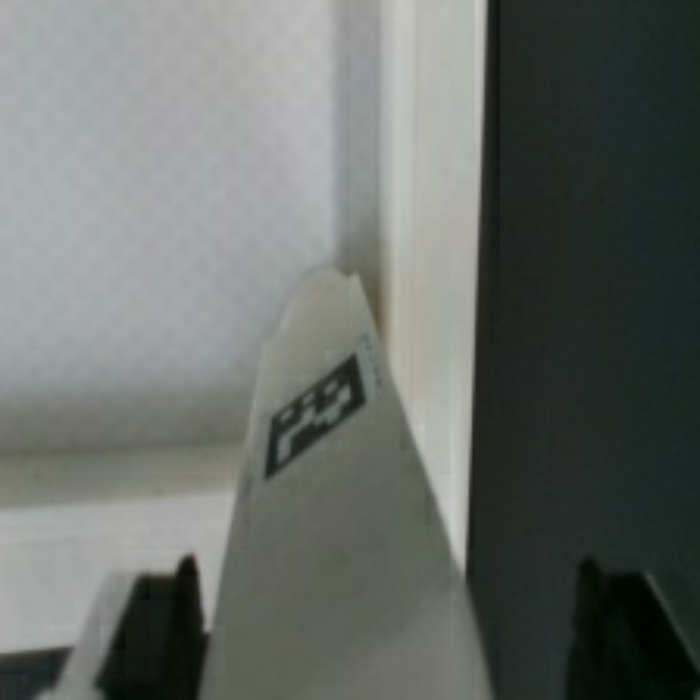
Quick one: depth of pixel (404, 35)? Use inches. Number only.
5.7
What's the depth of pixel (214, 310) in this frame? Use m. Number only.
0.174
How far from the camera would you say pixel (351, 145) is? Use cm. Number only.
17.2
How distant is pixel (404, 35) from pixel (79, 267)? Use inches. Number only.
4.5
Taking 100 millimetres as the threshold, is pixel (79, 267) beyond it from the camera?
yep
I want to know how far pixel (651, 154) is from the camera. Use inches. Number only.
7.4
